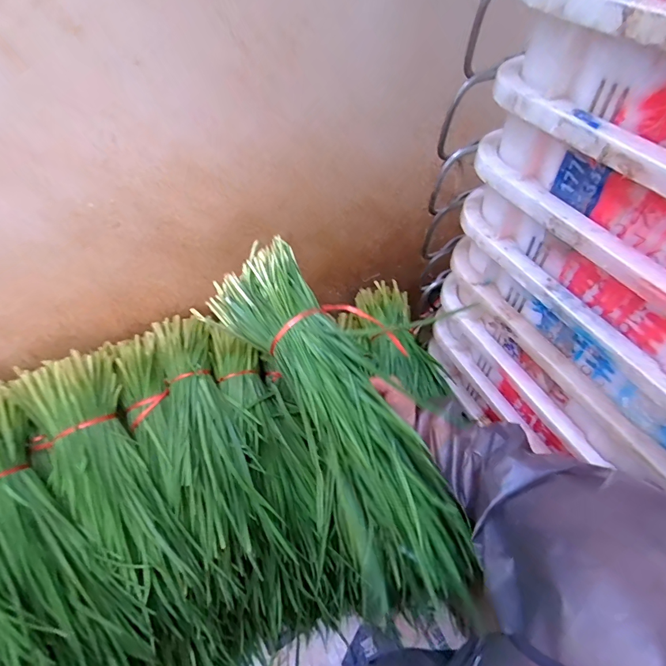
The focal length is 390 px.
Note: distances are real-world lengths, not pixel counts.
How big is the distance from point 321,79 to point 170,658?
99.2 centimetres

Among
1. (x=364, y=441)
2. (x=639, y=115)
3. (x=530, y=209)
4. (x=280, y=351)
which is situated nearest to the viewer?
(x=639, y=115)

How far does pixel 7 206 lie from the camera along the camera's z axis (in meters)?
0.53

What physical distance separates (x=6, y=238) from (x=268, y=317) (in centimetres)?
39.5

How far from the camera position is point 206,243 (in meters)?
0.70

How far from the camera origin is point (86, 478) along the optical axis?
0.65 metres

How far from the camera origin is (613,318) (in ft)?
1.32

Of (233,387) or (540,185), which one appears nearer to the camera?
(540,185)

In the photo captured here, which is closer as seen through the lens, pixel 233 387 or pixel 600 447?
pixel 600 447

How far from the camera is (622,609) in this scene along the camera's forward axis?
215mm

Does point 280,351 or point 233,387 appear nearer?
point 280,351

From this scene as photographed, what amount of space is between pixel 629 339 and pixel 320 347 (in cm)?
33.3

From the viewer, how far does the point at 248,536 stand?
65.9 cm

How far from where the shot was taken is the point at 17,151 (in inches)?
19.52

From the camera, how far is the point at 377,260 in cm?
94.7

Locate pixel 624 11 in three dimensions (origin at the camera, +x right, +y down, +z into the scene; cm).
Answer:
(20.4, -22.6, 27.7)

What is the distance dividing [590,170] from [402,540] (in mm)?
432

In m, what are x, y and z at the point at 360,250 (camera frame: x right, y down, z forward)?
(0.063, -0.186, 0.895)

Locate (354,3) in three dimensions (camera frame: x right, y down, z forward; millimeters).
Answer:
(29, -445, 532)

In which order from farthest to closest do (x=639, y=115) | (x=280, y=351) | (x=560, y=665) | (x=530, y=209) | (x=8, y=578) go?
1. (x=8, y=578)
2. (x=280, y=351)
3. (x=530, y=209)
4. (x=639, y=115)
5. (x=560, y=665)

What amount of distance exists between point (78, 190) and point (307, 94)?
35.7 centimetres

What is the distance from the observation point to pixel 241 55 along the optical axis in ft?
1.71

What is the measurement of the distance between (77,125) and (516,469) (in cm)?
66.7
